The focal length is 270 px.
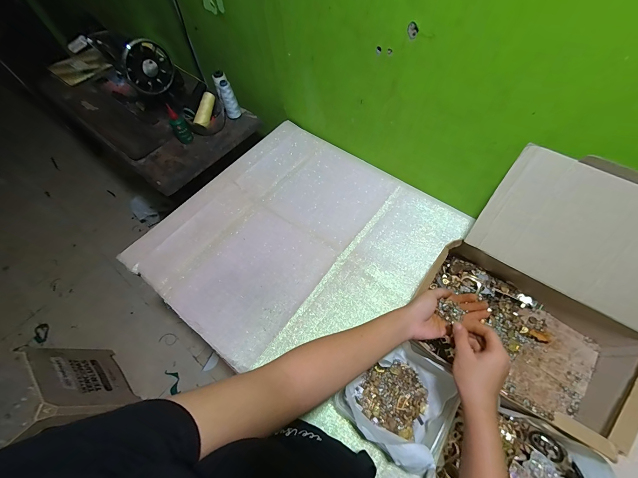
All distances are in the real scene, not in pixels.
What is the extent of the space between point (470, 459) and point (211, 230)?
647mm

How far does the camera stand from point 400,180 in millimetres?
752

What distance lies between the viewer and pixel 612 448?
1.177 ft

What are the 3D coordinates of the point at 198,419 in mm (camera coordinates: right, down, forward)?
(-95, 143, 218)

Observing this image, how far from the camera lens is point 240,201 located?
735mm

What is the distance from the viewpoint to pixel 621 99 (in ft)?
1.213

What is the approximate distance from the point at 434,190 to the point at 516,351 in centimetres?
39.1

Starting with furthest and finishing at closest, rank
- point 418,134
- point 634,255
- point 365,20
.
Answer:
1. point 418,134
2. point 365,20
3. point 634,255

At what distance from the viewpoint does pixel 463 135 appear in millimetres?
545

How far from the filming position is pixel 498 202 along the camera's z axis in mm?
480

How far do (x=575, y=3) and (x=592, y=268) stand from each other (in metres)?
0.379

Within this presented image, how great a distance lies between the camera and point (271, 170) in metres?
0.788

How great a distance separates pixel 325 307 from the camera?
58.4cm

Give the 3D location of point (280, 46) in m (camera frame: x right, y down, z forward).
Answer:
(-0.099, -0.503, 0.715)

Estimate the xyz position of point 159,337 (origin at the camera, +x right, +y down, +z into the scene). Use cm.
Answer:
(-77.5, 48.0, 133.4)

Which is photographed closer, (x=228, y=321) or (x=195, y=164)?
(x=228, y=321)

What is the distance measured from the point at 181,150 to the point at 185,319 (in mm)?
554

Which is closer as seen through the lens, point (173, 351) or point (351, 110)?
point (351, 110)

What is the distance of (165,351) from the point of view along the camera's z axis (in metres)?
1.310

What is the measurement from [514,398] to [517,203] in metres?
0.336

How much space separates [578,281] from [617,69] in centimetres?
31.0

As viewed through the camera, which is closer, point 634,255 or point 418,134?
point 634,255

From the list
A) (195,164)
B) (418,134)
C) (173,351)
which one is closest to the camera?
(418,134)
